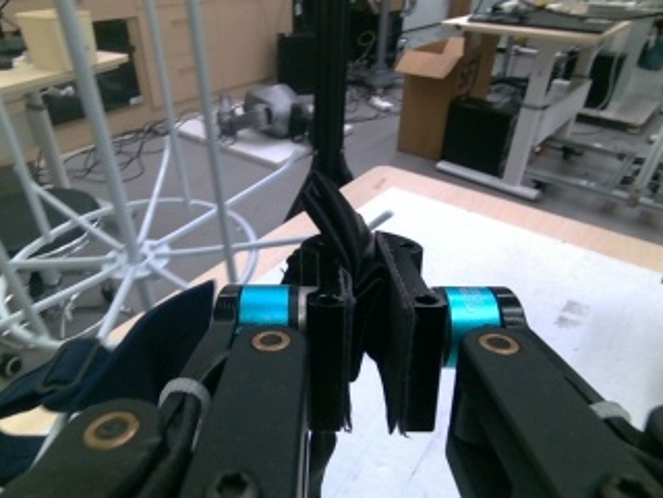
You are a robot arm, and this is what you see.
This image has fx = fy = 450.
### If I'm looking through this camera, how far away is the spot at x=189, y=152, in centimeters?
It's roughly 236.2 cm from the lens.

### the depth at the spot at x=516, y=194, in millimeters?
The spot at x=516, y=194 sits about 2086 mm away.

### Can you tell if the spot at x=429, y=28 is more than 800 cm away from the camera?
no

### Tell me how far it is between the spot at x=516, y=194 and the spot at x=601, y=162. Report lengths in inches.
My estimate is 26.9 in.

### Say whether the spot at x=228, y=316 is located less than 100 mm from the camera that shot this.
yes

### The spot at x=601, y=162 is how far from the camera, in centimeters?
About 240.4 cm.

